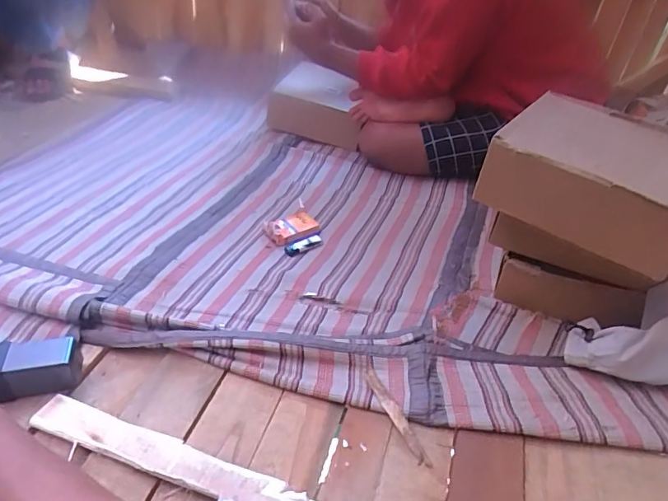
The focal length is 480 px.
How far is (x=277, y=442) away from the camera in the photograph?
1.973 feet

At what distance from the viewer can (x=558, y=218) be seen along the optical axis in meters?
0.630

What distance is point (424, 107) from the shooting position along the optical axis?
113.0cm

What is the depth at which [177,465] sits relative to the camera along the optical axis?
543 millimetres

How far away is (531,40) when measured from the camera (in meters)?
1.073

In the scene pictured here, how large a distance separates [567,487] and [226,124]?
1004 millimetres

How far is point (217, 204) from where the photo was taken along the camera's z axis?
0.997 m

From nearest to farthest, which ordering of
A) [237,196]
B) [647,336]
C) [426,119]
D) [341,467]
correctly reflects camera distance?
[341,467], [647,336], [237,196], [426,119]

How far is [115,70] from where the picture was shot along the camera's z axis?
1430 mm

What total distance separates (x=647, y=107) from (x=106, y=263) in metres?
1.449

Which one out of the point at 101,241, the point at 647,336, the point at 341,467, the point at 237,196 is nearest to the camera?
the point at 341,467

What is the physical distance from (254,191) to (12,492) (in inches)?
33.66

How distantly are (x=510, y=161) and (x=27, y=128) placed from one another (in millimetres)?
1185

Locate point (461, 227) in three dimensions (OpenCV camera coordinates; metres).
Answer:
(0.274, -0.050, 1.029)

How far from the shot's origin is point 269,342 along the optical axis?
0.690 metres

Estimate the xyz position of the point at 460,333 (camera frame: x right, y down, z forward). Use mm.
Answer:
(198, 129, 747)

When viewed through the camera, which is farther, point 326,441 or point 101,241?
point 101,241

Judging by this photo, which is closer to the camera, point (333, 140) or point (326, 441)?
point (326, 441)

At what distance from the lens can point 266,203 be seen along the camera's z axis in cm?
101.9

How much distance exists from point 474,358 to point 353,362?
17.7 cm

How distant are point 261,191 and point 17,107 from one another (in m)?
0.823

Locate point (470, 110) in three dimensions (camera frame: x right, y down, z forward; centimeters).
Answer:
(32.6, -33.5, 114.3)

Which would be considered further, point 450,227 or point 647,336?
point 450,227
